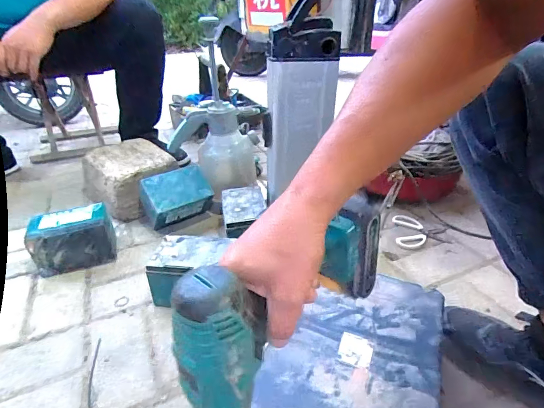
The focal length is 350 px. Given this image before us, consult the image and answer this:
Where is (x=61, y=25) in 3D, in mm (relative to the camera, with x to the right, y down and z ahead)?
(-509, -431, 839)

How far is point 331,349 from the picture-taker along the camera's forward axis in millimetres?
441

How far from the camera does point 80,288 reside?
0.698m

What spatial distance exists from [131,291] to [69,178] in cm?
61.2

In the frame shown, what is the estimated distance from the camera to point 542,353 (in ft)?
1.471

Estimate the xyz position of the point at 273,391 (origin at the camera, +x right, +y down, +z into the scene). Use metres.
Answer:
(0.001, 0.214, 0.397)

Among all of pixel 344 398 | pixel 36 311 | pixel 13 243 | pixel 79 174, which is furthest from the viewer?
pixel 79 174

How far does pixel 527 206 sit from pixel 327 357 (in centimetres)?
28.3

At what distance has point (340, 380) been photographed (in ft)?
1.333

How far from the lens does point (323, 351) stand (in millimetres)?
440

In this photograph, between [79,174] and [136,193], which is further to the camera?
[79,174]

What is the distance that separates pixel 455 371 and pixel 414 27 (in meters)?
0.503

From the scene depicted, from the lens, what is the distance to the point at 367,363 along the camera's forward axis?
0.422 metres

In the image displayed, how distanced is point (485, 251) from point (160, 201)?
2.419 feet

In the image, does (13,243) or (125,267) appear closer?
(125,267)

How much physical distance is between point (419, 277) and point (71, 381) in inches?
25.58

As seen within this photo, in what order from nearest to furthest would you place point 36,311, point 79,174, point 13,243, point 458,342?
point 458,342
point 36,311
point 13,243
point 79,174

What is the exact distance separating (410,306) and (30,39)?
3.145 feet

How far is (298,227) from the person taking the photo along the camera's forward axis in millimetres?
253

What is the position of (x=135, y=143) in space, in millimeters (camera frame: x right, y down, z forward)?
(-395, -176, 1000)

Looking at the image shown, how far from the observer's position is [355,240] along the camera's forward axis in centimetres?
31.4

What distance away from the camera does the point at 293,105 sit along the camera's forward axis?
0.706m
